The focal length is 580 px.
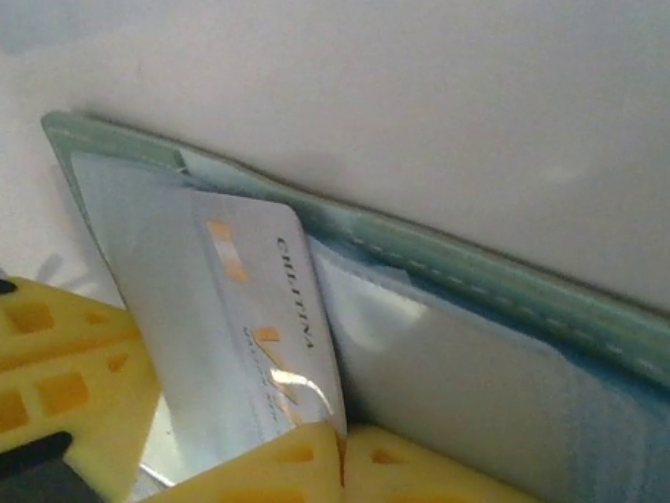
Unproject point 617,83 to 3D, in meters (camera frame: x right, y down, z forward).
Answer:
(0.022, -0.013, 0.045)

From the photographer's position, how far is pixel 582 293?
5.6 cm

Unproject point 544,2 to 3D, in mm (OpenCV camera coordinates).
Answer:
(17, -20, 47)

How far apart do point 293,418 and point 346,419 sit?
2.1 cm

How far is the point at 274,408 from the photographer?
11.2 centimetres

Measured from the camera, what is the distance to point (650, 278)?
2.00 inches

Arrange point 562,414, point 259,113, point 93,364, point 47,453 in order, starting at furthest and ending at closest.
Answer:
point 93,364
point 47,453
point 259,113
point 562,414

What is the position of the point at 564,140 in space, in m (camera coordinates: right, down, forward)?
(0.020, -0.010, 0.051)

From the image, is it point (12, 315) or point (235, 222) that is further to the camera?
point (12, 315)

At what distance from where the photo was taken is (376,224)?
73mm

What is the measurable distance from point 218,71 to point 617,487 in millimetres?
75

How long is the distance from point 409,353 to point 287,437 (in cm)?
2.3

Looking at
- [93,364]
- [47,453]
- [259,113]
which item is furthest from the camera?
[93,364]

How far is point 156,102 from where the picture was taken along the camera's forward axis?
0.342 feet

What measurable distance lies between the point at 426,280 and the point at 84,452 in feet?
0.30

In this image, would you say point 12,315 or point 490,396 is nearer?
point 490,396

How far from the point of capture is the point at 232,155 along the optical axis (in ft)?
0.31

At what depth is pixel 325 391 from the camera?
9.3 cm

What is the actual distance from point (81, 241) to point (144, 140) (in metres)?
0.09

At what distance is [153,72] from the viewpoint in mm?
100

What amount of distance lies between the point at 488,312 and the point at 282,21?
0.04m

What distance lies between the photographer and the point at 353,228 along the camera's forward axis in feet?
0.25

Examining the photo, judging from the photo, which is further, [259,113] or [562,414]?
[259,113]
